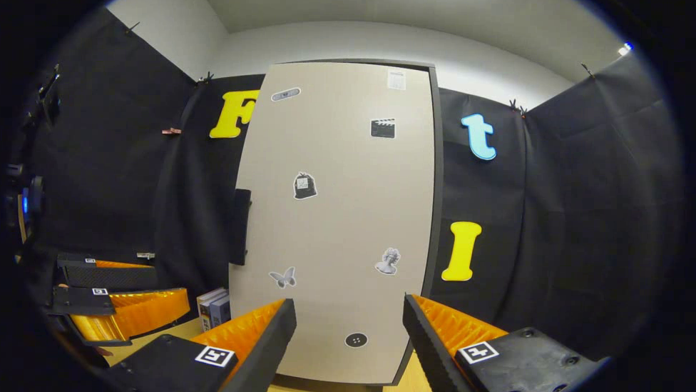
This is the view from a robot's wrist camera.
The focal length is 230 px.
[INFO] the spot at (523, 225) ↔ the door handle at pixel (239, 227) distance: 121.3 cm.
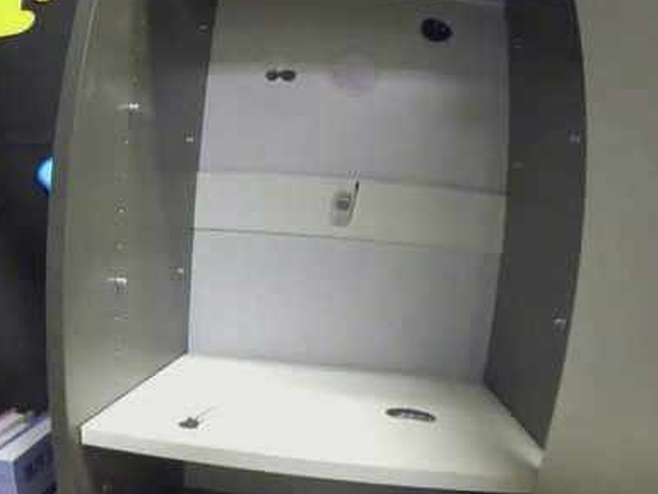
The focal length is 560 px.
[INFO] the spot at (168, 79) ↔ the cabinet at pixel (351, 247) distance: 28.4 cm.
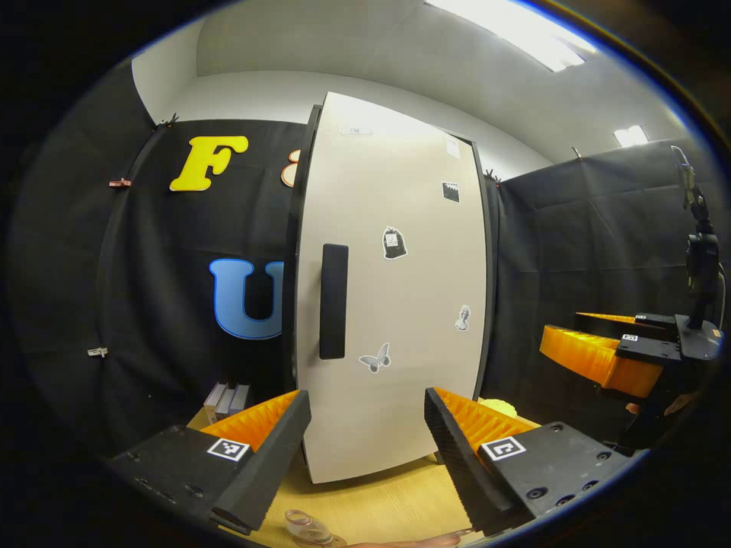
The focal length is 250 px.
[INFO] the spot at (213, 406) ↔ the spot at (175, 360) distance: 43.6 cm.
